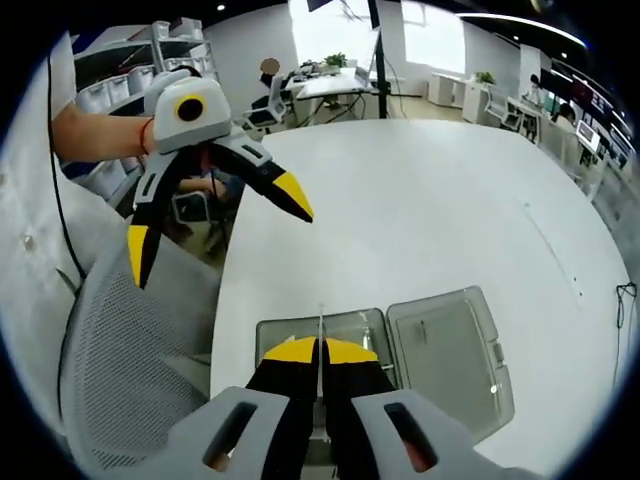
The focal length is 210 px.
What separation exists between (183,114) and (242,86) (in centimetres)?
407.5

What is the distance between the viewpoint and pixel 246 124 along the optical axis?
1.92m

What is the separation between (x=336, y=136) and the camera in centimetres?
53.0

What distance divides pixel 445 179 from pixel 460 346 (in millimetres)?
323

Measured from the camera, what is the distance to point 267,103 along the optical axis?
1.90 metres

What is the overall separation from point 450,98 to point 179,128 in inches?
197.26

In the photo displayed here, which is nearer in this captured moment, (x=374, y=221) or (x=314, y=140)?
(x=374, y=221)

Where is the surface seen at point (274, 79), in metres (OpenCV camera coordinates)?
(-0.451, -1.601, 1.559)

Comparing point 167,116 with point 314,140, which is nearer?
point 167,116

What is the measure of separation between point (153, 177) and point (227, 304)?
17.7cm

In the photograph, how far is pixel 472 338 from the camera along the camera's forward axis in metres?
0.15

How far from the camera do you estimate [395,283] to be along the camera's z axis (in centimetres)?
23.6

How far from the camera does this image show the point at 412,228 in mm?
286

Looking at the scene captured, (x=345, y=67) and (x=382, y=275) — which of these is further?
(x=345, y=67)

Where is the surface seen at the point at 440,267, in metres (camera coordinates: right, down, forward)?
(0.153, 0.030, 0.238)

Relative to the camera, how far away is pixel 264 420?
0.04 meters

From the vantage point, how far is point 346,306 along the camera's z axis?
0.23 metres
